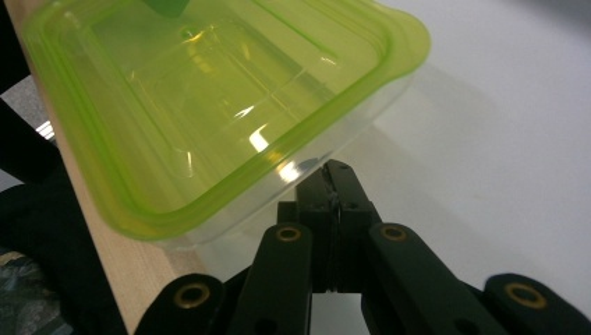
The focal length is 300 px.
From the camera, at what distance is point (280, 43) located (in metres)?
0.184

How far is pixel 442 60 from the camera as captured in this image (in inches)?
6.05

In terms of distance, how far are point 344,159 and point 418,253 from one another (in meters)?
0.082

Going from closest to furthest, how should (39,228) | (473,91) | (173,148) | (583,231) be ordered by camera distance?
(583,231)
(473,91)
(173,148)
(39,228)

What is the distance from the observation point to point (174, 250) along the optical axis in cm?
16.2

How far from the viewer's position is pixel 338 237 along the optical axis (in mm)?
79

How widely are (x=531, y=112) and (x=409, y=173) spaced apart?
61 millimetres

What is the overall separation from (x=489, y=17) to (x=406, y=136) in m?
0.082

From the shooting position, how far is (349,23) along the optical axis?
0.175m

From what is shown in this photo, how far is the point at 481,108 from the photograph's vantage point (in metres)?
0.140

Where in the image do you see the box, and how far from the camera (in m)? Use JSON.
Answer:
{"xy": [209, 105], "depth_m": 0.179}

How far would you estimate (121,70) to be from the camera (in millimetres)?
204

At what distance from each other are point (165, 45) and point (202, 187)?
0.109 meters

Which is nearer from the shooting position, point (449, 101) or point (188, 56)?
point (449, 101)

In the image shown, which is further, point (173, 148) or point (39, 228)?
point (39, 228)

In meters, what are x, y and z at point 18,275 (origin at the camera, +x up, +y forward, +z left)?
(-0.087, 0.242, 0.221)

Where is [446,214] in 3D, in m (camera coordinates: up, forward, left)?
(-0.020, 0.126, -0.063)

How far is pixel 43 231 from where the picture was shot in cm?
25.6
